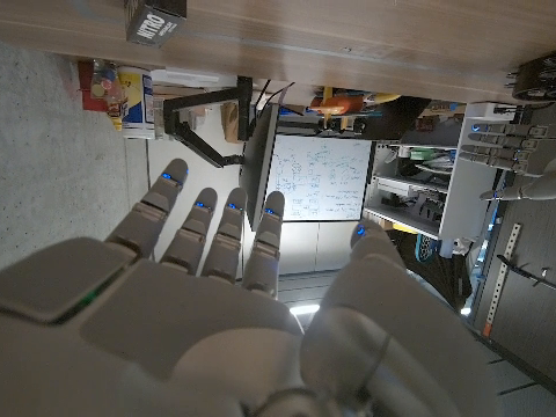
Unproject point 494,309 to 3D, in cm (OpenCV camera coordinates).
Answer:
(172.6, 75.3, 212.1)

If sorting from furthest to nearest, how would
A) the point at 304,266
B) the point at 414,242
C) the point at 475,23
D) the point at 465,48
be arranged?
the point at 304,266
the point at 414,242
the point at 465,48
the point at 475,23

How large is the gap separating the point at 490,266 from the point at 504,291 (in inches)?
7.18

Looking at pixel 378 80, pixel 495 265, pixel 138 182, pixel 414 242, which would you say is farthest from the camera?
pixel 414 242

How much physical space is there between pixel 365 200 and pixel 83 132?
2.437 meters

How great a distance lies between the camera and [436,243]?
231.6 cm

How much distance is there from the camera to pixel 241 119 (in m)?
0.772

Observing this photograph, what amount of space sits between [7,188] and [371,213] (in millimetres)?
2727

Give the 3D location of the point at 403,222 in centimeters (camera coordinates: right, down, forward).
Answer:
(110.7, 12.0, 232.2)

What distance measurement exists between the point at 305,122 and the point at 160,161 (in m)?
1.331

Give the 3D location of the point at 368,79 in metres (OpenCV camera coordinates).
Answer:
(0.232, -0.307, 0.679)

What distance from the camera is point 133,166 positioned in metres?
1.707

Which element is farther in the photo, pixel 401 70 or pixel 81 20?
pixel 401 70

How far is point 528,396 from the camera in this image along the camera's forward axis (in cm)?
175.6

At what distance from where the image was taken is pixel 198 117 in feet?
4.172

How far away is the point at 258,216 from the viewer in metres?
0.815

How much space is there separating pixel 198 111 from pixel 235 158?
42.0cm

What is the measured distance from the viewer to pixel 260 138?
0.827 m

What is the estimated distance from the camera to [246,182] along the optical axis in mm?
975

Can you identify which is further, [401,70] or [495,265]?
[495,265]

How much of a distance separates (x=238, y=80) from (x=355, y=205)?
215.7 cm

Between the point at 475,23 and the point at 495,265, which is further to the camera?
the point at 495,265

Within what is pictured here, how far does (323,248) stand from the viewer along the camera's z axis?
295.9 cm
